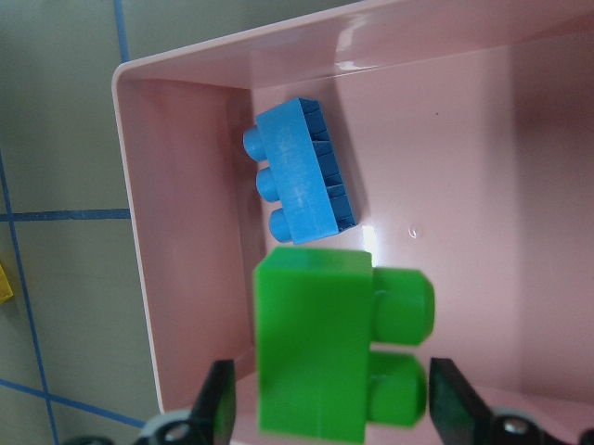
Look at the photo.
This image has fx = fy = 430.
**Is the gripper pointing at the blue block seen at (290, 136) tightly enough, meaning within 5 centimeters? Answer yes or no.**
no

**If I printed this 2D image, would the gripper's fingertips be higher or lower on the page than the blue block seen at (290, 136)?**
lower

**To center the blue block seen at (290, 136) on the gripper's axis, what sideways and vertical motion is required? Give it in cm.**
left 1.8 centimeters, then up 10.1 centimeters

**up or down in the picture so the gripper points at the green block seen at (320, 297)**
up

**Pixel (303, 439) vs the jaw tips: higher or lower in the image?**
lower

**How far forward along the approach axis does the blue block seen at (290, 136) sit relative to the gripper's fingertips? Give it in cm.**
14.4 centimeters

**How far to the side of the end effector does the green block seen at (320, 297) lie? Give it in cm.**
left 0.5 centimeters

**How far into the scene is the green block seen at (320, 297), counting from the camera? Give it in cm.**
14.2 centimeters

